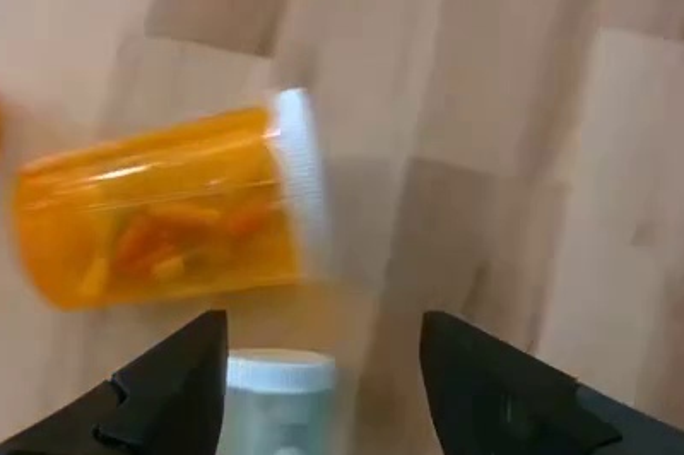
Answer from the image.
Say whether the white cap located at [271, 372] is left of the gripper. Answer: Yes.
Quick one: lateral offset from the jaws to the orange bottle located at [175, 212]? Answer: It comes to 3.4 cm to the left.
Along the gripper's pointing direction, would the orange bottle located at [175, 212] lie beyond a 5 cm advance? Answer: No.
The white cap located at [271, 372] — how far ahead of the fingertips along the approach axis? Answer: 1.5 cm along the approach axis.
